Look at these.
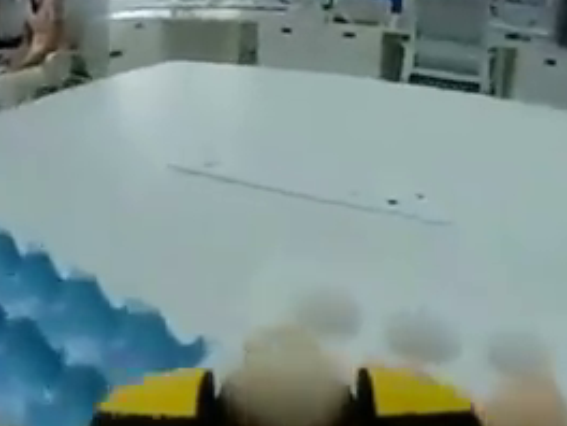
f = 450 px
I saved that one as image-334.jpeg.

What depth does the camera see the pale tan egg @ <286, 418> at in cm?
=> 10 cm
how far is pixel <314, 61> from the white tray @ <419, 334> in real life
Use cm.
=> 252 cm
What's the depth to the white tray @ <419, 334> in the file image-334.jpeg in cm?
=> 22 cm
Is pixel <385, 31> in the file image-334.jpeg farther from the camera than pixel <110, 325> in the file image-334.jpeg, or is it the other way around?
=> pixel <385, 31> in the file image-334.jpeg
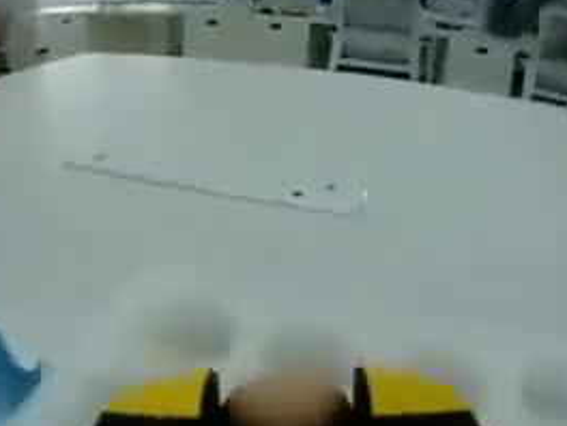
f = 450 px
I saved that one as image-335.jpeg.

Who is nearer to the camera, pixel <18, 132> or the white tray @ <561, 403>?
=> the white tray @ <561, 403>
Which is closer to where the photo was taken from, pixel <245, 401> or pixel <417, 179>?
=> pixel <245, 401>
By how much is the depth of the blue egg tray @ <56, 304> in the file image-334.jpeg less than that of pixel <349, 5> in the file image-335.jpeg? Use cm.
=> 195 cm
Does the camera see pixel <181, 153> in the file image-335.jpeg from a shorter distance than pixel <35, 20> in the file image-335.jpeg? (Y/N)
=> Y
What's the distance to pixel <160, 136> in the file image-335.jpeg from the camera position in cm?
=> 49 cm
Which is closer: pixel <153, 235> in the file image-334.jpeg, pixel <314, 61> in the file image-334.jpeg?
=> pixel <153, 235> in the file image-334.jpeg
